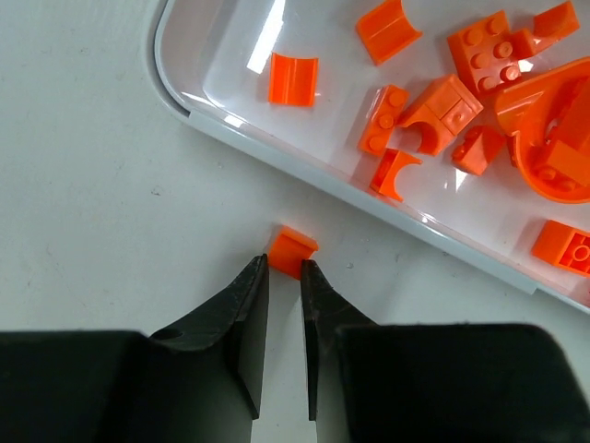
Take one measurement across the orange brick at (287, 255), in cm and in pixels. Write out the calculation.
Physical span ≈ 1.8 cm
Edges: (279, 271), (300, 232)
Apparent span = √((300 - 279)² + (271 - 232)²) = 44 px
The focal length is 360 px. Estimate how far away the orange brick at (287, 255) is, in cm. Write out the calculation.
Distance = focal length × physical span / apparent span = 360 × 1.8 / 44 = 14.7 cm
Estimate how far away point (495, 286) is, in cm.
15.6
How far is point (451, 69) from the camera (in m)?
0.128
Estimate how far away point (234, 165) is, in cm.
14.2
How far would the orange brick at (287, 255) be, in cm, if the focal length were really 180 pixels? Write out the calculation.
Distance = focal length × physical span / apparent span = 180 × 1.8 / 44 = 7.4 cm
